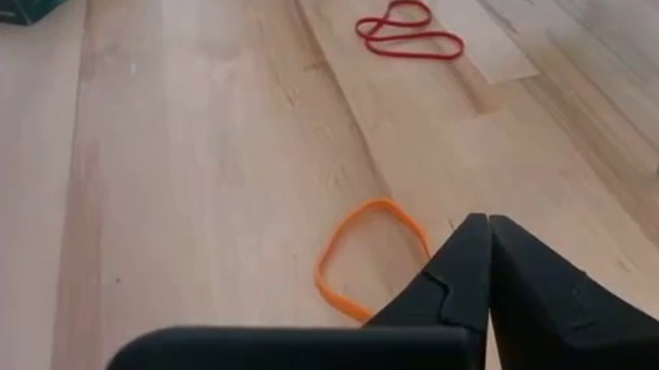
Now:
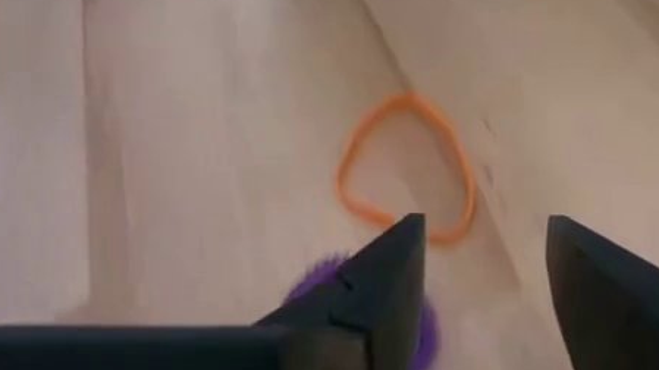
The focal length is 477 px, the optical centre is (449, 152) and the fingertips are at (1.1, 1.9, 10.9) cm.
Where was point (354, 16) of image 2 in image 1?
[340, 122]
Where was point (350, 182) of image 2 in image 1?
[329, 276]
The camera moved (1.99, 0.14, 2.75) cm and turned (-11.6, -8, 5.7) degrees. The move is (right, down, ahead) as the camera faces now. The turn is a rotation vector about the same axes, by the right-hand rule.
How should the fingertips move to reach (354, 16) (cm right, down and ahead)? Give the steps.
Same point in image 1: (340, 122)
Lens distortion: small
Without the rotation = (340, 122) rotated by (11.6, 8, -5.7) degrees = (399, 32)
Shift in x = 399 − 354 = 45 px
Pixels from centre = 399 − 449 = -50 px
Depth = (focal length × move right − pixels from centre × move ahead) ÷ shift = (477 × 1.99 − (-50) × 2.75) ÷ 45 = (949.23 − (-137.5)) ÷ 45 = 1086.73 ÷ 45 = 24.1 cm
Right of the camera = (x − centre x) × depth ÷ focal length = (354 − 449) × 24.1 ÷ 477 = -4.8 cm
Down from the camera = (y − centre y) × depth ÷ focal length = (16 − 152) × 24.1 ÷ 477 = -6.9 cm
Offset = (right, down, depth) − fingertips = (-4.8, -6.9, 24.1) − (1.1, 1.9, 10.9) = (-5.9, -8.8, 13.2) cm
Would closing now pinch that exact spot? no
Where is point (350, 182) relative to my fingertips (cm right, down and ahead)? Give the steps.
Same point in image 1: (329, 276)
Lens distortion: small
Without the rotation = (329, 276) rotated by (11.6, 8, -5.7) degrees = (408, 182)
Shift in x = 408 − 350 = 58 px
Pixels from centre = 408 − 449 = -41 px
Depth = (focal length × move right − pixels from centre × move ahead) ÷ shift = (477 × 1.99 − (-41) × 2.75) ÷ 58 = (949.23 − (-112.75)) ÷ 58 = 1061.98 ÷ 58 = 18.3 cm
Right of the camera = (x − centre x) × depth ÷ focal length = (350 − 449) × 18.3 ÷ 477 = -3.8 cm
Down from the camera = (y − centre y) × depth ÷ focal length = (182 − 152) × 18.3 ÷ 477 = 1.2 cm
Offset = (right, down, depth) − fingertips = (-3.8, 1.2, 18.3) − (1.1, 1.9, 10.9) = (-4.9, -0.7, 7.4) cm
Would closing now pinch that exact spot? no
